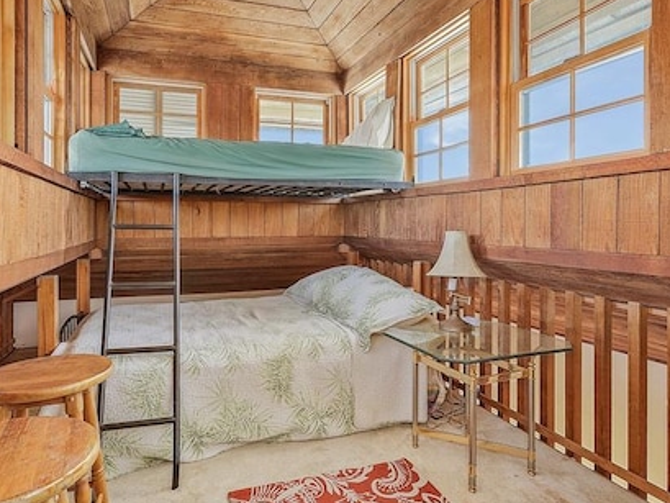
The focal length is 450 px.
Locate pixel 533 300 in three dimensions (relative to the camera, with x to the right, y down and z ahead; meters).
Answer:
(1.01, 0.25, 2.38)

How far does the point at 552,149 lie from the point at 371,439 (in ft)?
5.63

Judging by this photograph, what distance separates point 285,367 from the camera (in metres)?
2.25

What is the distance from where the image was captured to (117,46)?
11.1ft

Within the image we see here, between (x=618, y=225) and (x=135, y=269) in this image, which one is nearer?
(x=618, y=225)

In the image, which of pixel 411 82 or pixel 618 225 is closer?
pixel 618 225

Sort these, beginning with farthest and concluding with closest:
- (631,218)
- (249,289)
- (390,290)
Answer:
(249,289), (390,290), (631,218)

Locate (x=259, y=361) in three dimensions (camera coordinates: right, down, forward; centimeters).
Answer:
(-37, 53, 220)

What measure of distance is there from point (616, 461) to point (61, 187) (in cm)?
287

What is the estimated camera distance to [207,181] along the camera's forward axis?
8.26 ft

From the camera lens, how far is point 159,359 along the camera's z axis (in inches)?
80.3

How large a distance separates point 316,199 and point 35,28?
242cm

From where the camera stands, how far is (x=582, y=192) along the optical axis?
1.99 meters

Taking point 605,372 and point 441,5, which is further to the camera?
point 441,5

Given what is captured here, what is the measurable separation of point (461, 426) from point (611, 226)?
1279 mm

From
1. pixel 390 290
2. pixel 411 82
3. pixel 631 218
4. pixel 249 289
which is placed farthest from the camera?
pixel 249 289

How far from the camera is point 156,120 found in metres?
3.67

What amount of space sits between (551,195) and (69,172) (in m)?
2.38

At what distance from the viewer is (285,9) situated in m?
3.57

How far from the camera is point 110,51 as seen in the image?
340cm

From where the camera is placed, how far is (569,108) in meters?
2.22

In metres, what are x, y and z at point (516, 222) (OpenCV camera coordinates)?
(0.91, -0.15, 2.32)

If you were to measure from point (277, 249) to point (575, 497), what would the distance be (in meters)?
2.70
